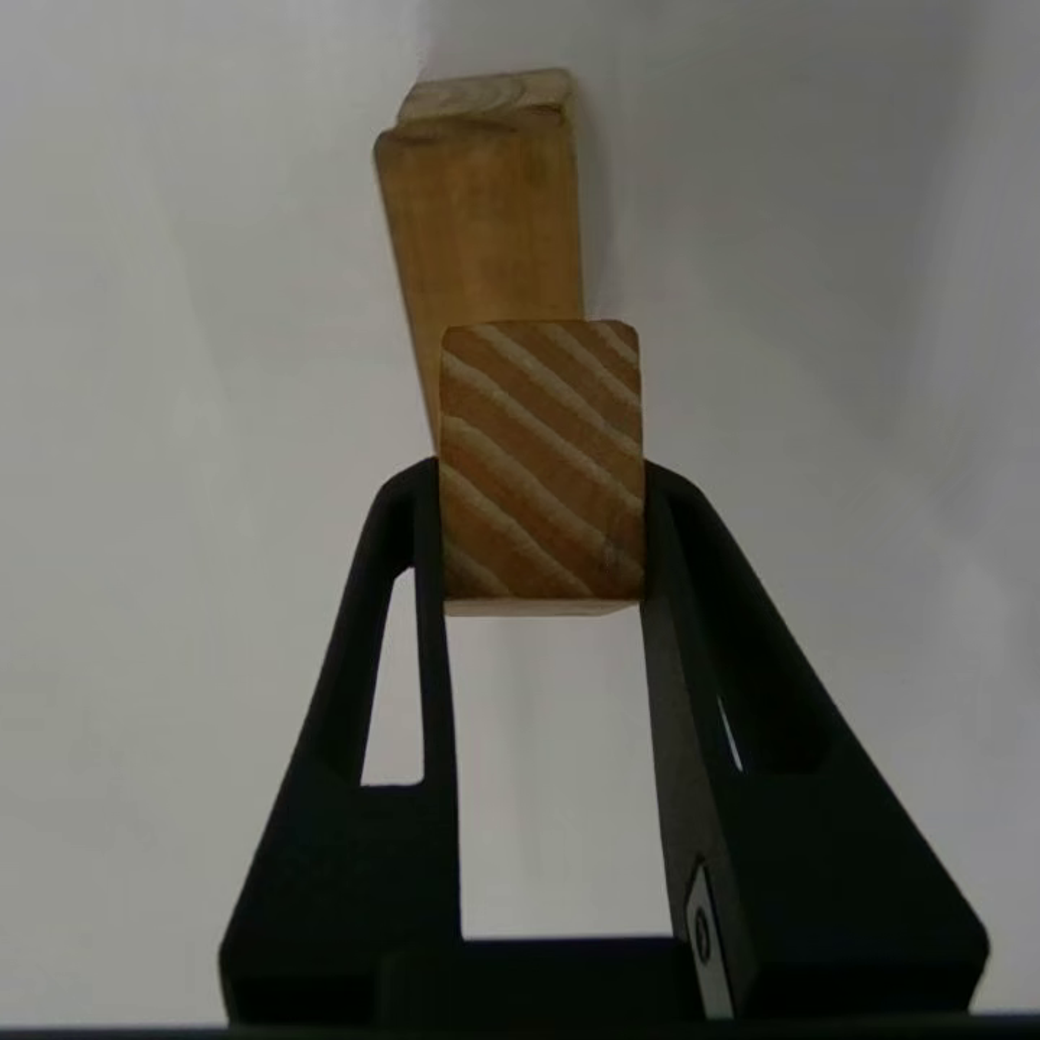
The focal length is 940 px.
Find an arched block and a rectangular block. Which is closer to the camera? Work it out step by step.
Arched block: at (486, 218), depth: about 14.3 cm
Rectangular block: at (540, 462), depth: about 11.1 cm
Compare the depths: 11.1 < 14.3
Closer: rectangular block
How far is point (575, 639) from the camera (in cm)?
25.7
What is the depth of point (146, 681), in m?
0.282
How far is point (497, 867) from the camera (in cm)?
32.5
